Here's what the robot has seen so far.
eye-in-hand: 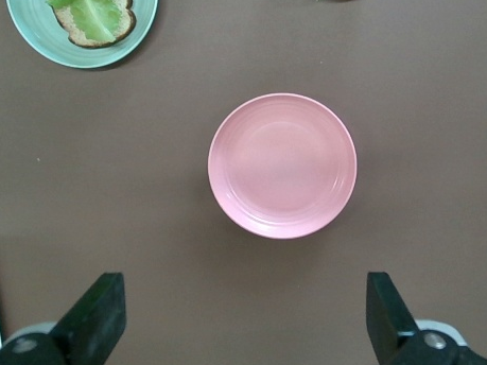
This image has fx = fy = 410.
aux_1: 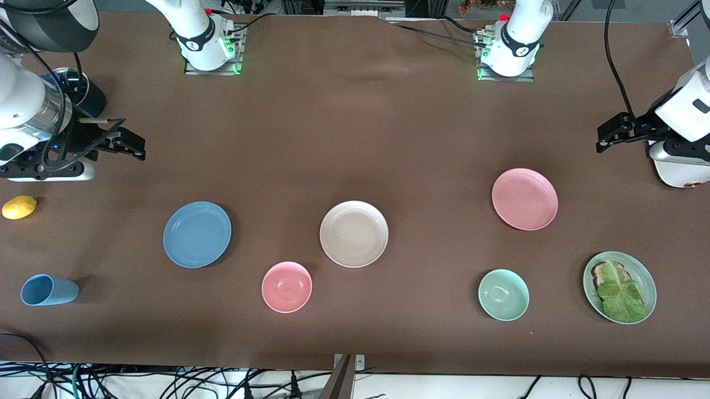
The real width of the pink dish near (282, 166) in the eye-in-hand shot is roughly 197 mm.
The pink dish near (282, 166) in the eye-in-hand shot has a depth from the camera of 567 mm.
